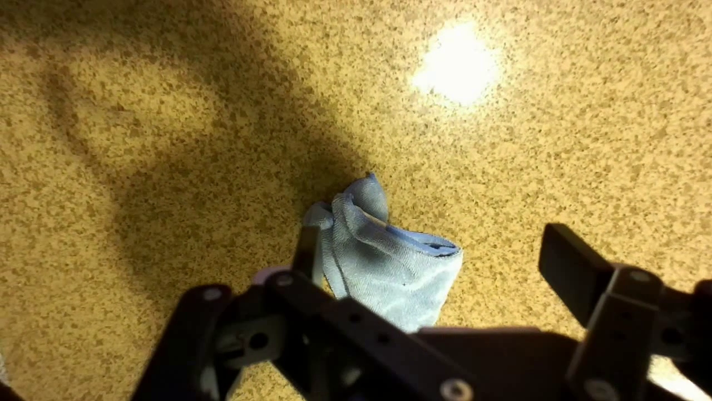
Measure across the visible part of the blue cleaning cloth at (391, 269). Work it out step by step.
True size ≈ 16.8 cm
Edges: (316, 204), (440, 311)
Size in pixels = √((440 − 316)² + (311 − 204)²) = 164 px
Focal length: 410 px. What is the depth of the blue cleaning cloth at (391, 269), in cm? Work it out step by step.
Depth = focal length × true size ÷ size in pixels = 410 × 16.8 ÷ 164 = 42.0 cm
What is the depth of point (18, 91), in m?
0.42
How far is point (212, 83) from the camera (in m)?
0.41
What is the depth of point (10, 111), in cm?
42.4
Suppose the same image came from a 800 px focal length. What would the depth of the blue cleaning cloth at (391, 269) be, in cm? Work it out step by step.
Depth = focal length × true size ÷ size in pixels = 800 × 16.8 ÷ 164 = 82.0 cm
